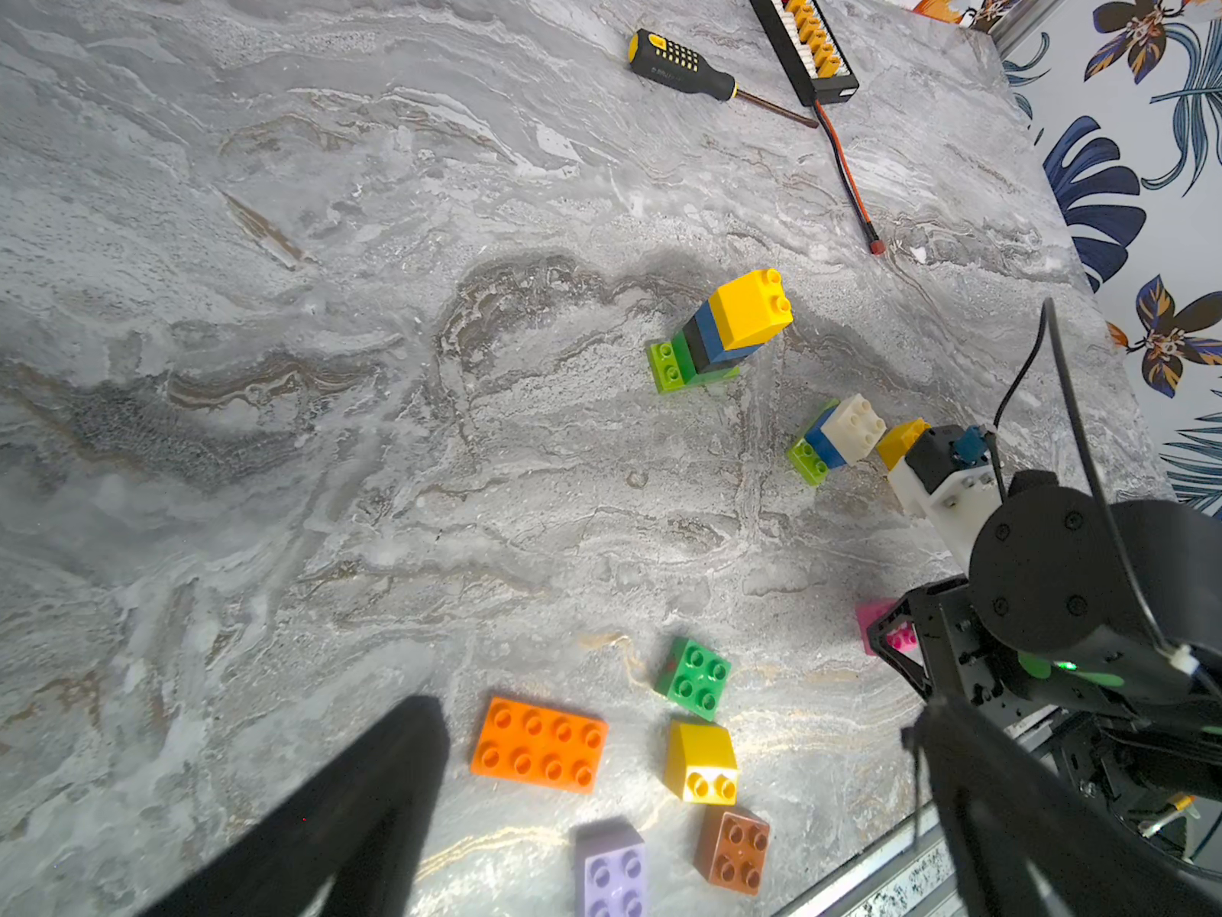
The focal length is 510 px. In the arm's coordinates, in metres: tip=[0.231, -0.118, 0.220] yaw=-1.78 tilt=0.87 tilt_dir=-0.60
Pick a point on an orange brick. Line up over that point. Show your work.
Orange brick: pixel (541, 746)
Going straight down, the gripper lands at: (526, 654)
Gap right in the picture ≈ 0.010 m
Gap up in the picture ≈ -0.041 m
Picture right, in the arm's axes = (cos(yaw), sin(yaw)) = (cos(-1.78), sin(-1.78)) = (-0.208, -0.978)
Picture up, in the arm's axes = (-sin(yaw), cos(yaw)) = (0.978, -0.208)
Move = gap right × picture right + gap up × picture up = 0.010 × (-0.208, -0.978) + (-0.041) × (0.978, -0.208) = (-0.042, -0.001) m
Target = tip + move = (0.231, -0.118) + (-0.042, -0.001) = (0.189, -0.119) m
Distance to move = √((-0.042)² + (-0.001)²) = 0.042 m
Already lined up (within 0.02 m)? 0.042 ≥ 0.02, so no
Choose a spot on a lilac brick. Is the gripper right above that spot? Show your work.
Lilac brick: pixel (608, 851)
Going straight down, the gripper lands at: (526, 654)
Gap right in the picture ≈ 0.045 m
Gap up in the picture ≈ -0.086 m
Picture right, in the arm's axes = (cos(yaw), sin(yaw)) = (cos(-1.78), sin(-1.78)) = (-0.208, -0.978)
Picture up, in the arm's axes = (-sin(yaw), cos(yaw)) = (0.978, -0.208)
Move = gap right × picture right + gap up × picture up = 0.045 × (-0.208, -0.978) + (-0.086) × (0.978, -0.208) = (-0.093, -0.026) m
Target = tip + move = (0.231, -0.118) + (-0.093, -0.026) = (0.138, -0.144) m
Distance to move = √((-0.093)² + (-0.026)²) = 0.097 m
Lined up (within 0.02 m)? 0.097 ≥ 0.02, so no
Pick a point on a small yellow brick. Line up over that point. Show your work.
Small yellow brick: pixel (751, 303)
Going straight down, the gripper lands at: (526, 654)
Gap right in the picture ≈ 0.093 m
Gap up in the picture ≈ 0.173 m
Picture right, in the arm's axes = (cos(yaw), sin(yaw)) = (cos(-1.78), sin(-1.78)) = (-0.208, -0.978)
Picture up, in the arm's axes = (-sin(yaw), cos(yaw)) = (0.978, -0.208)
Move = gap right × picture right + gap up × picture up = 0.093 × (-0.208, -0.978) + 0.173 × (0.978, -0.208) = (0.150, -0.127) m
Target = tip + move = (0.231, -0.118) + (0.150, -0.127) = (0.381, -0.245) m
Distance to move = √(0.150² + (-0.127)²) = 0.197 m
Already lined up (within 0.02 m)? 0.197 ≥ 0.02, so no
